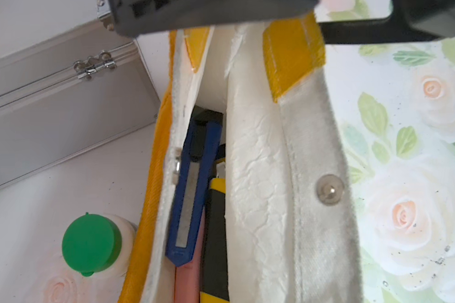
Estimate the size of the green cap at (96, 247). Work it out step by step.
Physical size ~ 4.2 cm
Opposite edges: (66, 230), (116, 259)
Size in pixels = sqrt((116 - 66)**2 + (259 - 230)**2) = 58 px
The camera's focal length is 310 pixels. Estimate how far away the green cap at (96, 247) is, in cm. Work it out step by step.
Distance = focal length * physical size / size in pixels = 310 * 4.2 / 58 = 22.4 cm
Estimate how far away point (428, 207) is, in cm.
32.6
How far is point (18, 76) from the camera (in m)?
0.231
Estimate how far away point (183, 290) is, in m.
0.264
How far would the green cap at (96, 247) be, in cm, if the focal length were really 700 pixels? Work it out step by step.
Distance = focal length * physical size / size in pixels = 700 * 4.2 / 58 = 50.7 cm
